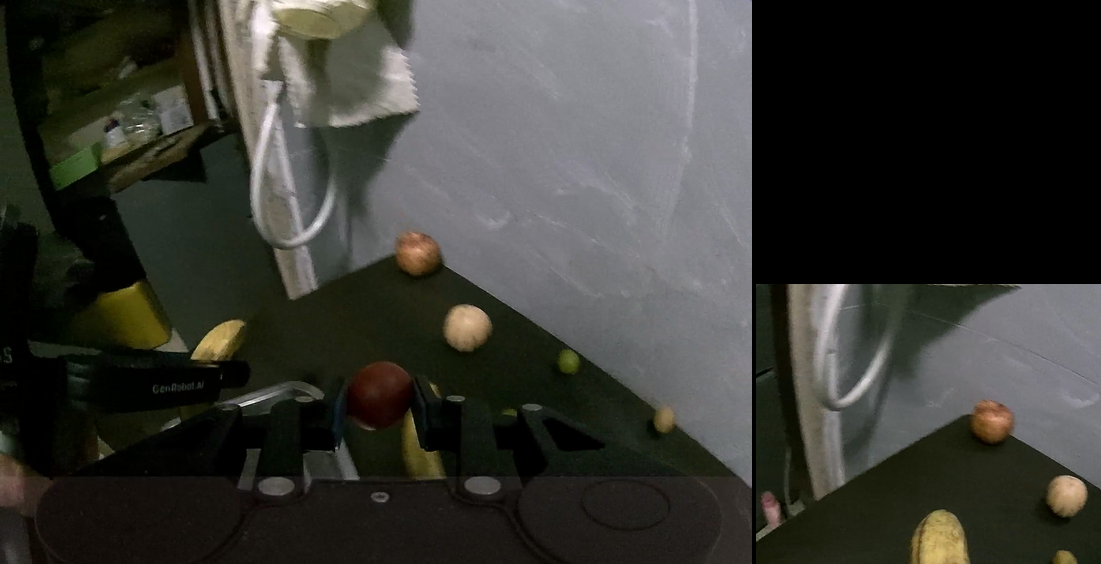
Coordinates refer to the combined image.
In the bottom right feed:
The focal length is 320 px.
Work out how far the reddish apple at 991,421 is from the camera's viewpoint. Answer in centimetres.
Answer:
The reddish apple at 991,421 has a depth from the camera of 44.3 centimeters.
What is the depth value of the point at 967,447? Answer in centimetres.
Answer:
By my estimate, the point at 967,447 is 45.8 centimeters from the camera.
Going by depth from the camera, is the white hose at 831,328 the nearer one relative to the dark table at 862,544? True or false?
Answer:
false
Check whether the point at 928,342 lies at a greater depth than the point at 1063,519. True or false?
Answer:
true
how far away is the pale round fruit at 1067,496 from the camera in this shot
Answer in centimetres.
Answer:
The distance between the lens and the pale round fruit at 1067,496 is 34.5 centimeters.
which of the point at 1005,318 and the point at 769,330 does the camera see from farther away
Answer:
Of the point at 1005,318 and the point at 769,330, the one with the larger depth is the point at 769,330.
